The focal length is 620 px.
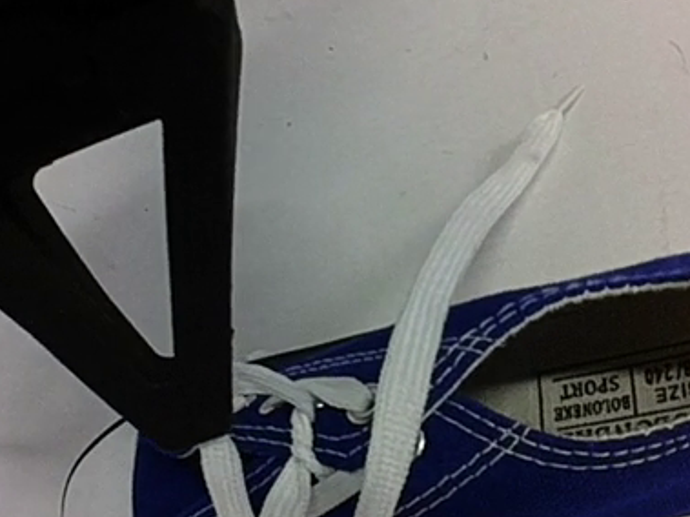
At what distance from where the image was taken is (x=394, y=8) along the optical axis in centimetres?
26.4

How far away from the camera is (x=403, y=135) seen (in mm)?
233

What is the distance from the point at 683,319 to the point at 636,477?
59 mm

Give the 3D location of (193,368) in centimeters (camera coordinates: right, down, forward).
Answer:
(-2.7, 1.9, 10.6)

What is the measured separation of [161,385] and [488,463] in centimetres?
6.3

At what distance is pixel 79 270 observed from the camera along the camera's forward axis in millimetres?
110

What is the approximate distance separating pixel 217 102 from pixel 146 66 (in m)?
0.012

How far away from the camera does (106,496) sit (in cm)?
18.2

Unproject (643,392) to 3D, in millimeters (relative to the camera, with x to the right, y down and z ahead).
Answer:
(75, 33, 142)

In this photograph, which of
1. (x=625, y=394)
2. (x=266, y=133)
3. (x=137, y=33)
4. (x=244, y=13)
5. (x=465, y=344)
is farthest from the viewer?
(x=244, y=13)

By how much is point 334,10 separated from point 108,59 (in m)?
0.226

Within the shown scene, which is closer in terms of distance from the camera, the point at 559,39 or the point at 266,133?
the point at 559,39

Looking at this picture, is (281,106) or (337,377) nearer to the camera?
(337,377)

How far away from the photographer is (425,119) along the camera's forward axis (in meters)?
0.232

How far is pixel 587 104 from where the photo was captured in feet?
0.653

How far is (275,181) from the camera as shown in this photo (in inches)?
10.18

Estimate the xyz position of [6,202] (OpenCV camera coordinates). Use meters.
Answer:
(-0.058, -0.010, 0.095)

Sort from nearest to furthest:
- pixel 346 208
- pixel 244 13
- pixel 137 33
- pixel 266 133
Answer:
pixel 137 33
pixel 346 208
pixel 266 133
pixel 244 13

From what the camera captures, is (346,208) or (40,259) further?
(346,208)

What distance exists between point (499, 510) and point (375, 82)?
0.187 meters

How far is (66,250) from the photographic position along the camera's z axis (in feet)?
0.366

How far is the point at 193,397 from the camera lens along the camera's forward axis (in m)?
0.108

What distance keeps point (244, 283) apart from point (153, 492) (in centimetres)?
9.7
